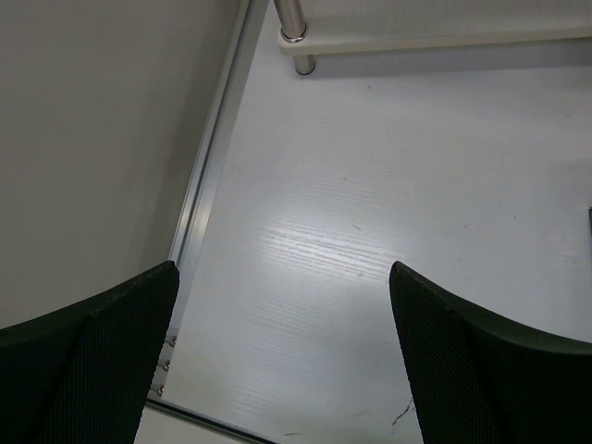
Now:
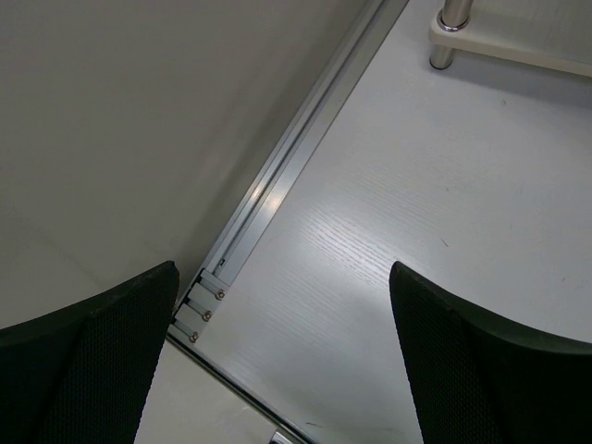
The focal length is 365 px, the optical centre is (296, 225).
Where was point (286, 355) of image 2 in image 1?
[249, 377]
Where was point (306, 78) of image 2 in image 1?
[193, 117]
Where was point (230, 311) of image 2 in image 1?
[186, 353]
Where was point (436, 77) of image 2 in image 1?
[307, 81]
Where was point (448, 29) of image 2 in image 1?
[293, 40]
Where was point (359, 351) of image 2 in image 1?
[312, 350]
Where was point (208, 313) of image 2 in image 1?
[168, 362]
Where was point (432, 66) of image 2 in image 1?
[299, 73]
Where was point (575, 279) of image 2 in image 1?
[476, 222]
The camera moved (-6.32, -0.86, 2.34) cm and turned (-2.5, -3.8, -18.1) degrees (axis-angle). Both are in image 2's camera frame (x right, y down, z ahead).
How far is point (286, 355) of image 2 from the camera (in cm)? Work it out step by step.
In image 1: (249, 377)
Lens distortion: small
Corrected for the turn = (249, 377) rotated by (2.5, 3.8, 18.1) degrees = (232, 340)
Disparity in x = 232 - 286 = -54 px
Pixels from centre = 232 - 296 = -64 px
Depth = (focal length · move right - pixels from centre · move ahead) / disparity = (365 · (-6.32) - (-64) · 2.34) / (-54) = (-2306.8 - (-149.76)) / (-54) = -2157.04 / (-54) = 39.9 cm
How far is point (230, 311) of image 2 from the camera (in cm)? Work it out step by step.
In image 1: (186, 353)
Lens distortion: small
Corrected for the turn = (186, 353) rotated by (2.5, 3.8, 18.1) degrees = (182, 298)
Disparity in x = 182 - 230 = -48 px
Pixels from centre = 182 - 296 = -114 px
Depth = (focal length · move right - pixels from centre · move ahead) / disparity = (365 · (-6.32) - (-114) · 2.34) / (-48) = (-2306.8 - (-266.76)) / (-48) = -2040.04 / (-48) = 42.5 cm
